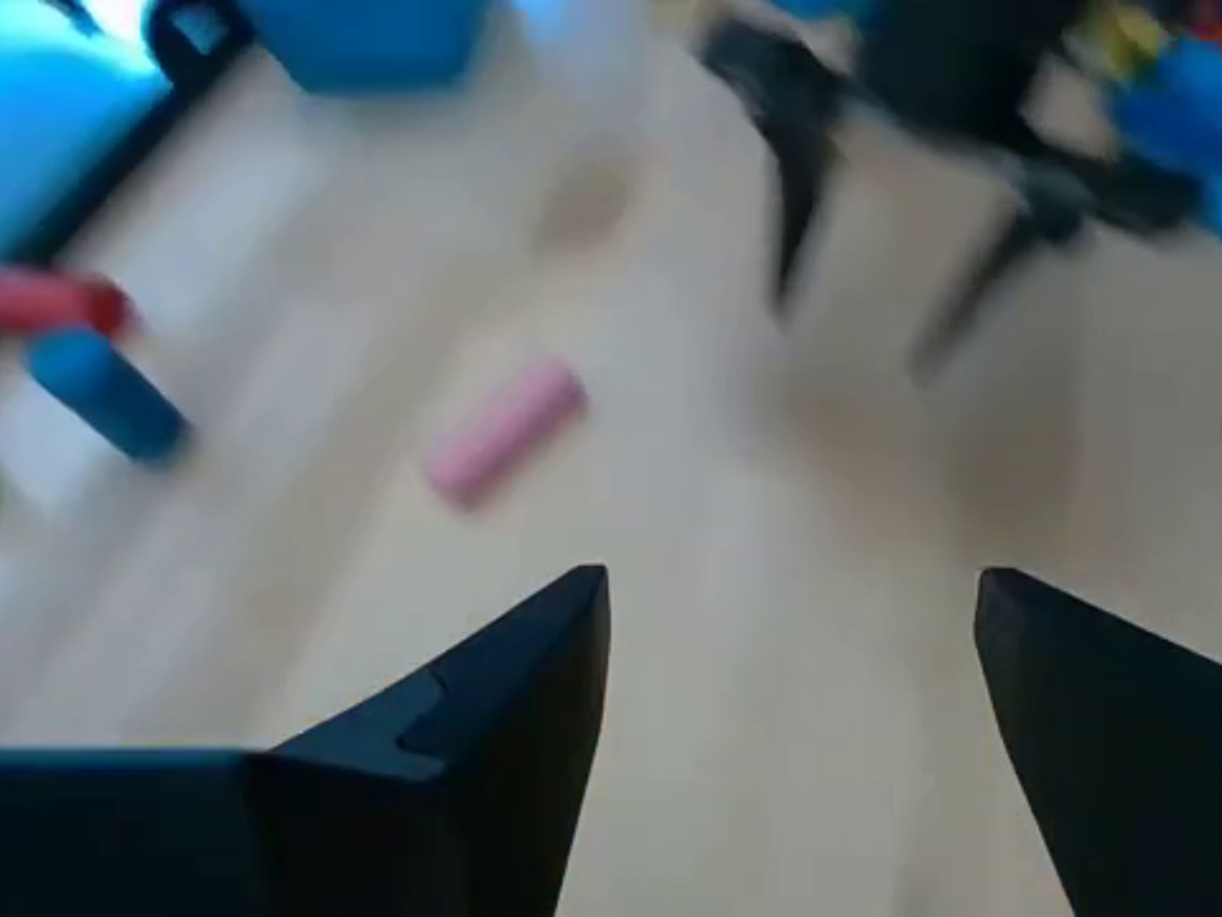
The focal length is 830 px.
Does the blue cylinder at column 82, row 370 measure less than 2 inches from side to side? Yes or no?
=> yes
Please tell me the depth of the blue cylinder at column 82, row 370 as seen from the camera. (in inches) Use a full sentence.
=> The photo places the blue cylinder at column 82, row 370 at a depth of 12.8 inches.
